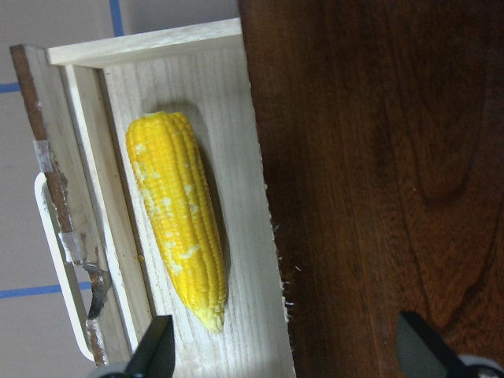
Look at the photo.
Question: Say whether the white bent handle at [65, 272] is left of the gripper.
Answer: Yes.

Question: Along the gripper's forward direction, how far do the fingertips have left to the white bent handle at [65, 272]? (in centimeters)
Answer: Approximately 12.6 centimeters.

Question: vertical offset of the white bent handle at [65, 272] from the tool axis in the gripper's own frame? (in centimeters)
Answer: 2.2 centimeters down.

